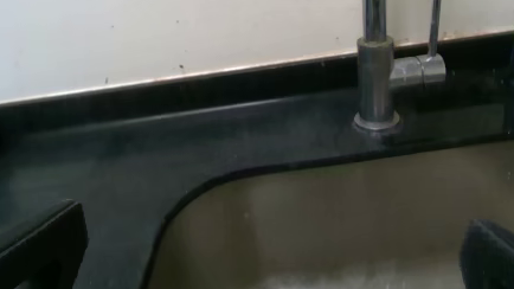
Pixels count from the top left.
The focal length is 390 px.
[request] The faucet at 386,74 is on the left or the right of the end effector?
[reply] Looks like right.
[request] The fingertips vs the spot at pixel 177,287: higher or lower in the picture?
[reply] The fingertips are higher in the picture.
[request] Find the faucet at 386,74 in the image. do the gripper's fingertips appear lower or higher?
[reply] The gripper's fingertips are lower in the image.
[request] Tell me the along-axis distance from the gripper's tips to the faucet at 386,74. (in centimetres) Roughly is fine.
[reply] 30 centimeters more.
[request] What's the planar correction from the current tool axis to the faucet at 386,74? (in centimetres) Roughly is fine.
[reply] It's 11 centimeters right and 10 centimeters down in the gripper's frame.
